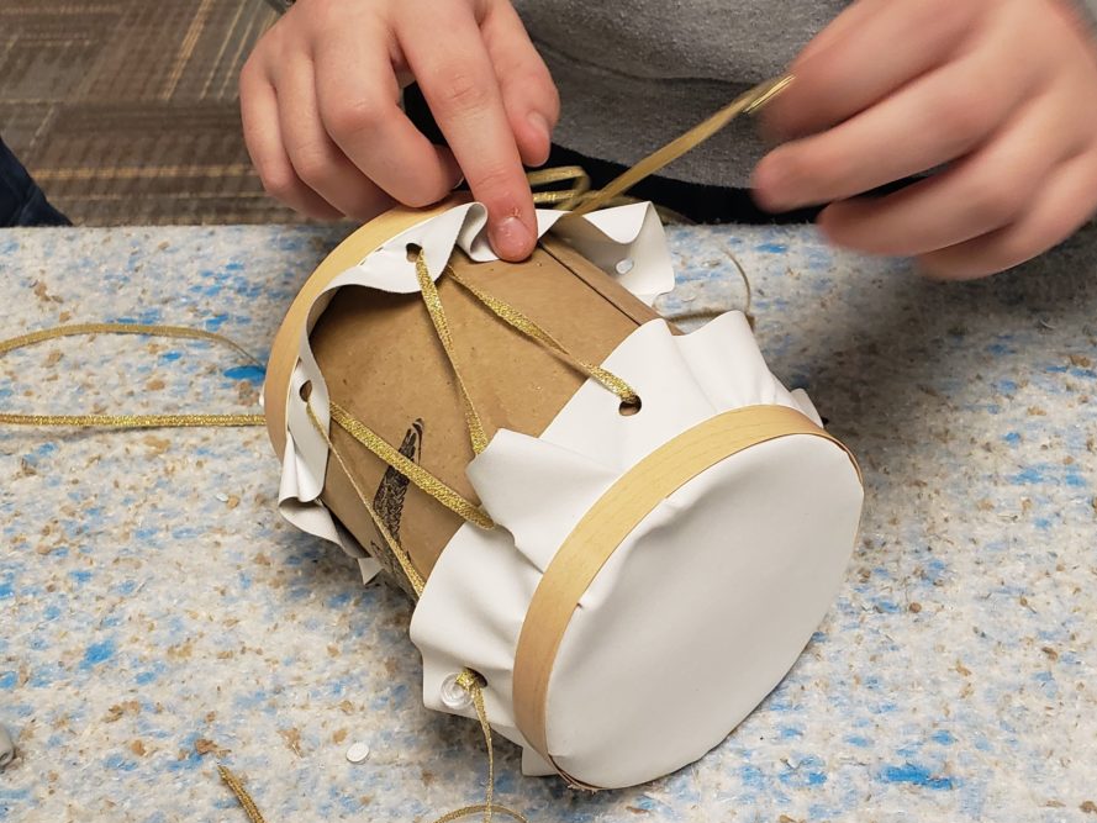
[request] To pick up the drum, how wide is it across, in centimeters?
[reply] 11.2 cm
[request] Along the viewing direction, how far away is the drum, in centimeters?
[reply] 37.6 cm
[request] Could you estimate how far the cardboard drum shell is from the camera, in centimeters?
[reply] 41.6 cm
